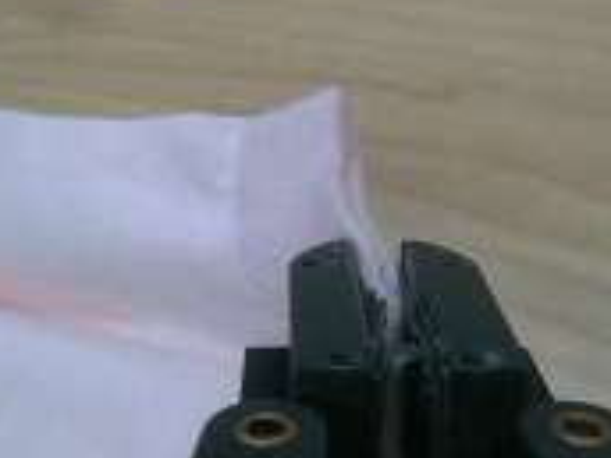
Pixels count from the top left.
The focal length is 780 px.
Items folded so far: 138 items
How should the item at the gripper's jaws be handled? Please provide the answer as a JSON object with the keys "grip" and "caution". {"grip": "Pinch the folded edge gently but firmly between both jaws.", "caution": "Move slowly so that the soft fabric does not slip, snag or stretch."}
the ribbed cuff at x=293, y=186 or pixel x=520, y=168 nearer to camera ribbed cuff at x=293, y=186
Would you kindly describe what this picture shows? The picture shows a black two-fingered gripper at the edge of a pale pink piece of fabric with a ribbed band, which lies on a surface with a light wood grain.
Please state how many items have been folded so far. A total of 138 items have been folded so far.
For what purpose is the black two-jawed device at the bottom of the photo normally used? It is normally used to grasp and hold objects.
